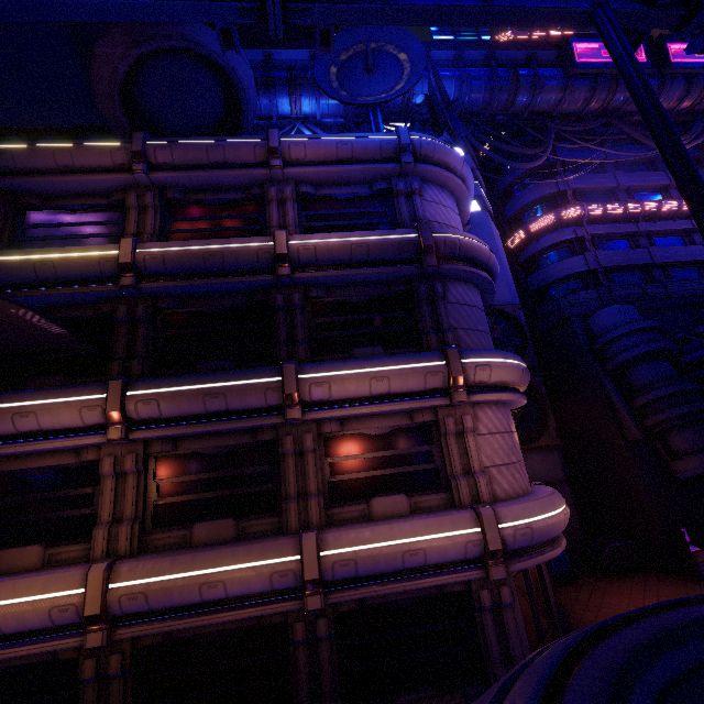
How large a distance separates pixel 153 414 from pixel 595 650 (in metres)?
10.6

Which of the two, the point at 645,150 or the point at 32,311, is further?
the point at 645,150

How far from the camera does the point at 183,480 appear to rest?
34.0ft

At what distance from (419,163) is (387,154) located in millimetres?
1318

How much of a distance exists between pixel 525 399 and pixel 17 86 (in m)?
25.1

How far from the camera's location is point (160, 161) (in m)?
12.8

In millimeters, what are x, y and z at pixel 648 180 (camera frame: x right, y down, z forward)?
(25542, -14738, 30328)

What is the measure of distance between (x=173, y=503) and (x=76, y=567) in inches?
94.9

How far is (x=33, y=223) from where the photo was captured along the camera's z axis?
12.7 meters

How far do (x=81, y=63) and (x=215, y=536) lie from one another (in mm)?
19749

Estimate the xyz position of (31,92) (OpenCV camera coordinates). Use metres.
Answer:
(-14.43, -11.65, 15.84)

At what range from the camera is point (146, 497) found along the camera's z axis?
33.1ft

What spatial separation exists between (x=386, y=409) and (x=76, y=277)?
10.6 meters

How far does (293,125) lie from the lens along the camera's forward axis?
27.5 metres

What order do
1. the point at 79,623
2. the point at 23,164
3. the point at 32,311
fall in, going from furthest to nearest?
the point at 23,164 > the point at 79,623 > the point at 32,311

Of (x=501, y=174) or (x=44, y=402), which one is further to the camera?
(x=501, y=174)

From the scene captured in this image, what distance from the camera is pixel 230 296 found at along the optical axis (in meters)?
12.3

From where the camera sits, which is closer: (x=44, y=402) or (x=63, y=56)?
(x=44, y=402)

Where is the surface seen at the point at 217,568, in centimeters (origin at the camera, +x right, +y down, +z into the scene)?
(-334, 535, 872)

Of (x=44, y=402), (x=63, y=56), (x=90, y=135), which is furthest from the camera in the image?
(x=90, y=135)

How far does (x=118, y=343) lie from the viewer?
36.6 feet

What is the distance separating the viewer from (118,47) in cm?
1130

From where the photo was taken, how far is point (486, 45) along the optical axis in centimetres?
2567
